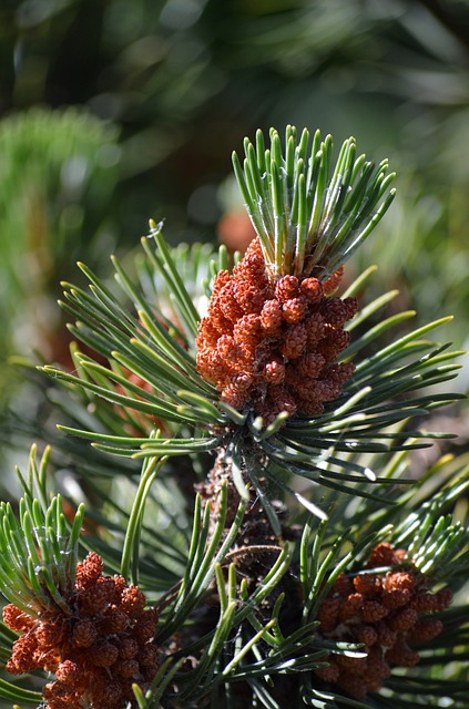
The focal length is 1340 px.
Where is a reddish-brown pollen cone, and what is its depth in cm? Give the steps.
Position in the image: (274, 340)
Opposite edges: (221, 271), (323, 409)
Span in pixels = √((323 - 221)² + (409 - 271)²) = 172 px
Real span ≈ 3.5 cm
Depth = focal length × real span / span in pixels = 1340 × 3.5 / 172 = 27.3 cm
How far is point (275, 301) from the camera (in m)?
0.270
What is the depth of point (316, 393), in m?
0.272
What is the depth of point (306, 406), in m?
0.276
